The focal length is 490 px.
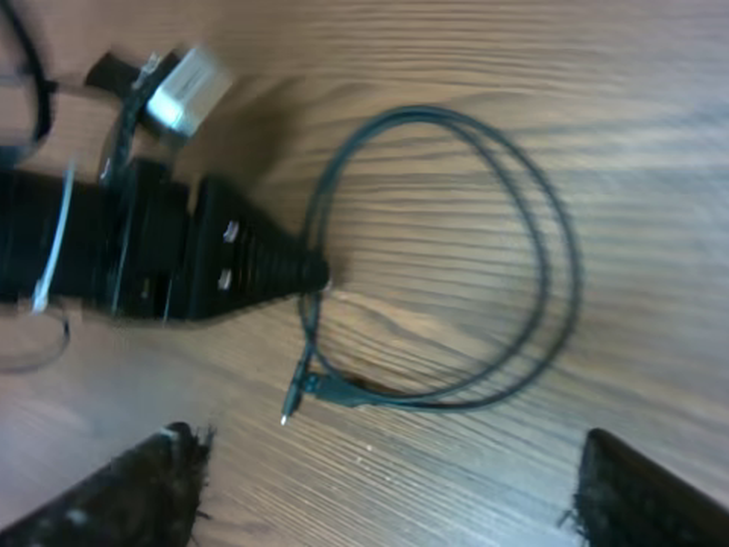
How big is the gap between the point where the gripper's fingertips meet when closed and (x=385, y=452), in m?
0.197

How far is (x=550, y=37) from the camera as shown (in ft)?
0.751

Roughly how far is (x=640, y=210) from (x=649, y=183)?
0.041ft

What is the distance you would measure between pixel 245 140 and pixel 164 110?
0.097 meters

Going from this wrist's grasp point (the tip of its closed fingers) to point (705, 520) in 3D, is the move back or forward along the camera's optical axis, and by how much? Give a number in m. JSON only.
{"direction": "back", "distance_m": 0.036}

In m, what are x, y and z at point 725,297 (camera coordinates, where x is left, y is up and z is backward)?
(-0.152, -0.010, -0.196)

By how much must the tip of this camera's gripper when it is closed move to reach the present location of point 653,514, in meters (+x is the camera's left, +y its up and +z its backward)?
(-0.035, 0.000, 0.027)

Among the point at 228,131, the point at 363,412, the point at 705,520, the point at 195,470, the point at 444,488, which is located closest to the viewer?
the point at 705,520

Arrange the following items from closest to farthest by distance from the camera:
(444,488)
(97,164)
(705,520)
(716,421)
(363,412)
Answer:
(705,520) → (716,421) → (444,488) → (363,412) → (97,164)

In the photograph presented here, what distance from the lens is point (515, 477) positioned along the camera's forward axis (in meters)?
0.243

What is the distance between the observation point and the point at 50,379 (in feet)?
1.462

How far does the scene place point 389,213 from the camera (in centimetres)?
27.4

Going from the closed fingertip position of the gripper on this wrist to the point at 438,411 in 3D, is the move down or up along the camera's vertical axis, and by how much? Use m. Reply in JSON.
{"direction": "down", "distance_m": 0.039}

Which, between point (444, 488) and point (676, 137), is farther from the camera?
point (444, 488)

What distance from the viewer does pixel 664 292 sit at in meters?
0.207

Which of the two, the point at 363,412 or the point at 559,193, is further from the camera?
the point at 363,412

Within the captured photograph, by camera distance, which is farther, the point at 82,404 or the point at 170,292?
the point at 82,404

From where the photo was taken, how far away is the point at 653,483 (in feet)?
0.225

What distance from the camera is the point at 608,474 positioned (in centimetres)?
8.2

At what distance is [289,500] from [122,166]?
220mm

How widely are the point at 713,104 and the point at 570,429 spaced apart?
0.157 meters

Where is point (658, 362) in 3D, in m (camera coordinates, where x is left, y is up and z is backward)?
(-0.130, -0.039, -0.209)

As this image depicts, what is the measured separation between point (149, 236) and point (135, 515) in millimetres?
158

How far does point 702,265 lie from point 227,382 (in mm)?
286

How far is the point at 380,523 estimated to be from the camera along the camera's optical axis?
283mm

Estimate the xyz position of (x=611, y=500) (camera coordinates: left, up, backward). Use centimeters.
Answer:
(-4.2, -3.9, -8.1)

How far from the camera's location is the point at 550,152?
0.230 meters
